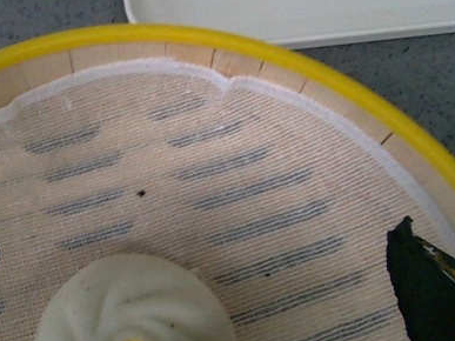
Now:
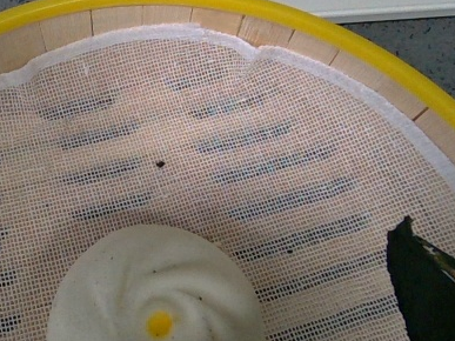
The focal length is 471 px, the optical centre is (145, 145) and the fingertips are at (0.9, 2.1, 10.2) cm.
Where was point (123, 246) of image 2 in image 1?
[100, 276]
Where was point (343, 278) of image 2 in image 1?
[320, 299]
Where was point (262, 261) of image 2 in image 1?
[240, 285]
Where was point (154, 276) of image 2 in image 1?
[127, 306]
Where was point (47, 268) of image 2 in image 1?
[33, 298]
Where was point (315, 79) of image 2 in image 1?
[287, 106]
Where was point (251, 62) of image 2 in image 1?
[225, 92]
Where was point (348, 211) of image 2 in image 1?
[324, 233]
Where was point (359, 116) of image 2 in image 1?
[331, 141]
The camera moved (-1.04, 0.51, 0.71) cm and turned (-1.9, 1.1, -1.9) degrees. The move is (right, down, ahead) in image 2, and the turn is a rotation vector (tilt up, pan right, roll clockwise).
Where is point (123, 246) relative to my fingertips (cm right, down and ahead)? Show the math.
In image 1: (100, 276)
Lens distortion: small
Corrected for the turn = (100, 276) rotated by (1.9, -1.1, 1.9) degrees = (87, 258)
Disparity in x = 87 − 123 = -36 px
Pixels from centre = 87 − 145 = -58 px
Depth = (focal length × move right − pixels from centre × move ahead) ÷ disparity = (471 × (-1.04) − (-58) × 0.71) ÷ (-36) = (-489.84 − (-41.18)) ÷ (-36) = -448.66 ÷ (-36) = 12.5 cm
Right of the camera = (x − centre x) × depth ÷ focal length = (123 − 145) × 12.5 ÷ 471 = -0.6 cm
Down from the camera = (y − centre y) × depth ÷ focal length = (246 − 145) × 12.5 ÷ 471 = 2.7 cm
From the fingertips = (right, down, depth) − fingertips = (-0.6, 2.7, 12.5) − (0.9, 2.1, 10.2) = (-1.5, 0.6, 2.3) cm
Between the fingers? no
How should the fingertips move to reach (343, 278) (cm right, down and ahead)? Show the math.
In image 1: (320, 299)
Lens distortion: small
Corrected for the turn = (320, 299) rotated by (1.9, -1.1, 1.9) degrees = (303, 286)
Disparity in x = 303 − 343 = -40 px
Pixels from centre = 303 − 145 = 158 px
Depth = (focal length × move right − pixels from centre × move ahead) ÷ disparity = (471 × (-1.04) − 158 × 0.71) ÷ (-40) = (-489.84 − 112.18) ÷ (-40) = -602.02 ÷ (-40) = 15.1 cm
Right of the camera = (x − centre x) × depth ÷ focal length = (343 − 145) × 15.1 ÷ 471 = 6.3 cm
Down from the camera = (y − centre y) × depth ÷ focal length = (278 − 145) × 15.1 ÷ 471 = 4.3 cm
From the fingertips = (right, down, depth) − fingertips = (6.3, 4.3, 15.1) − (0.9, 2.1, 10.2) = (5.4, 2.2, 4.9) cm
Between the fingers? no
